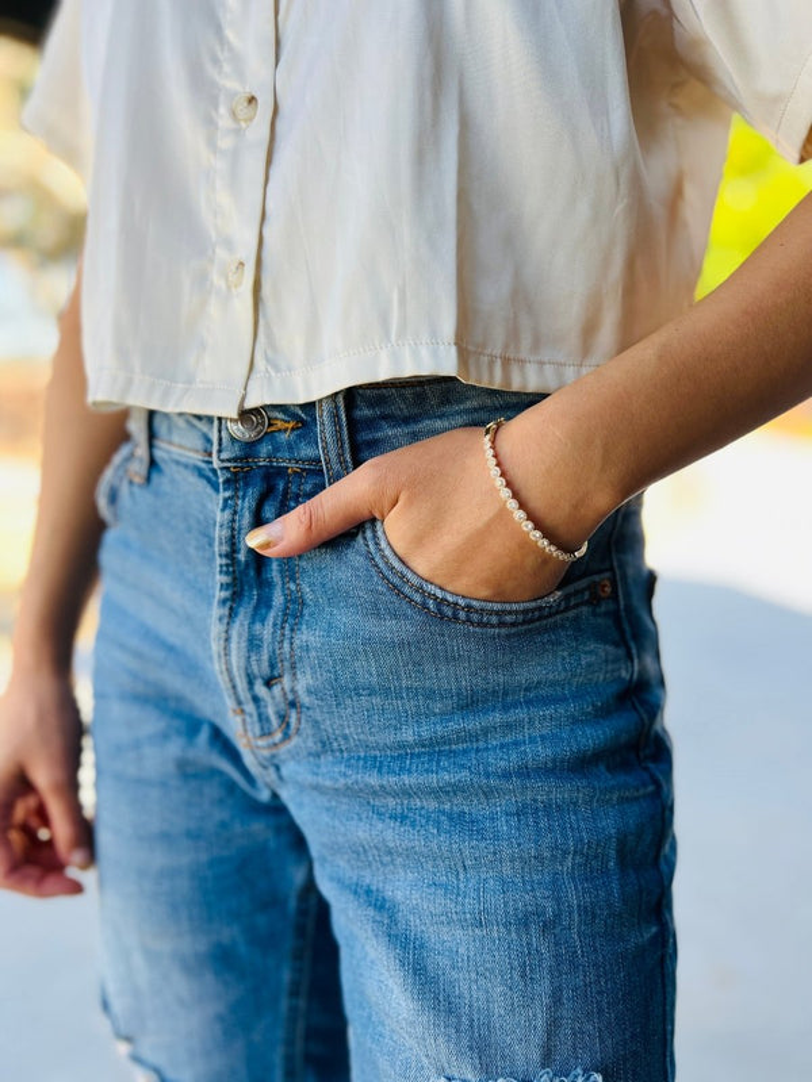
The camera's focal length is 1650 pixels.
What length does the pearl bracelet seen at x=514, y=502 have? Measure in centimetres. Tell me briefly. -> 6.2cm or so.
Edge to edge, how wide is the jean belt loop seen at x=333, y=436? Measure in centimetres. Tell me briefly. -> 1.2cm
